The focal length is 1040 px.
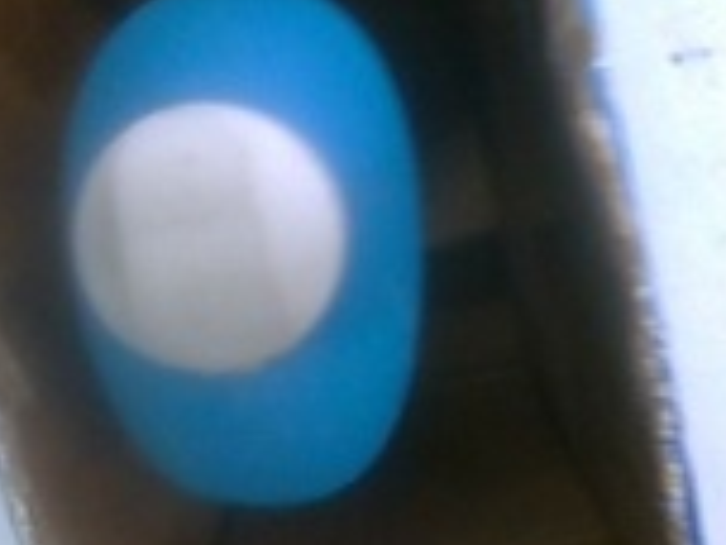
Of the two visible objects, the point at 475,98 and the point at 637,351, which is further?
the point at 475,98

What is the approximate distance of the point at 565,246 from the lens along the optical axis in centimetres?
18.7

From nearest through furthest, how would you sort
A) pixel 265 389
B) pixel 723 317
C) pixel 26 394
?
pixel 265 389 < pixel 26 394 < pixel 723 317

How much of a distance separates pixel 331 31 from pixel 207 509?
0.132 m

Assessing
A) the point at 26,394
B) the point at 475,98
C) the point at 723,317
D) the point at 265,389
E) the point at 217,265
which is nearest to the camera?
the point at 217,265

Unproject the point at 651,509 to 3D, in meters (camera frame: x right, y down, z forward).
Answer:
(0.042, 0.035, 0.162)

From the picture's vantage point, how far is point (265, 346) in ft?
0.408

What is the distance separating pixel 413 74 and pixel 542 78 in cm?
14.2

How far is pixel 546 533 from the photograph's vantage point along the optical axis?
0.691 feet

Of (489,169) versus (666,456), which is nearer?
(666,456)

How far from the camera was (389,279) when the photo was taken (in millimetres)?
148

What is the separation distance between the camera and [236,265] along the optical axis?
4.72 inches

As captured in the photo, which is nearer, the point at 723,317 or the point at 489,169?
the point at 489,169

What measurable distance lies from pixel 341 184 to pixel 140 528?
0.332 feet

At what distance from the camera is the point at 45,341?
17.5cm

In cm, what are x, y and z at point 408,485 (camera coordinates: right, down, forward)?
(1.0, 5.1, 25.2)

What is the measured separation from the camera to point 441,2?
29.9 cm

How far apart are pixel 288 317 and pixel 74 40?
0.136 m

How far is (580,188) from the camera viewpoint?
15.8 cm

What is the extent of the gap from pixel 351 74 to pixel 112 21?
14.2 centimetres

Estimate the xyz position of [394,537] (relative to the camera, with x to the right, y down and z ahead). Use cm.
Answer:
(0.6, 5.7, 22.7)

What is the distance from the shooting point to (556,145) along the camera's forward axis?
17.0cm
